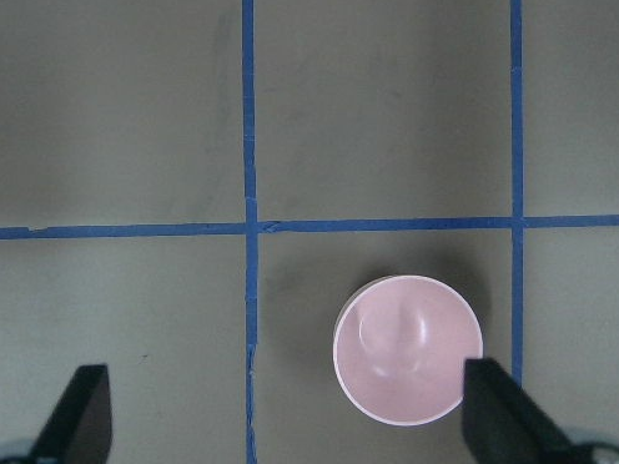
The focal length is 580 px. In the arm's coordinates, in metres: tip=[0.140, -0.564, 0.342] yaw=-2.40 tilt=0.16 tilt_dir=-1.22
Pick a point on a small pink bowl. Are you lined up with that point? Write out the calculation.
Small pink bowl: pixel (407, 332)
Where the gripper would land: (235, 249)
Error right in the image ~ 0.148 m
Error up in the image ~ -0.076 m
Image right, in the arm's axes = (cos(yaw), sin(yaw)) = (cos(-2.40), sin(-2.40)) = (-0.737, -0.675)
Image up, in the arm's axes = (-sin(yaw), cos(yaw)) = (0.675, -0.737)
Move = error right * image right + error up * image up = 0.148 * (-0.737, -0.675) + (-0.076) * (0.675, -0.737) = (-0.160, -0.044) m
Target = tip + move = (0.140, -0.564) + (-0.160, -0.044) = (-0.020, -0.608) m
Distance to move = sqrt((-0.160)**2 + (-0.044)**2) = 0.166 m
Lined up (within 0.02 m)? 0.166 >= 0.02, so no
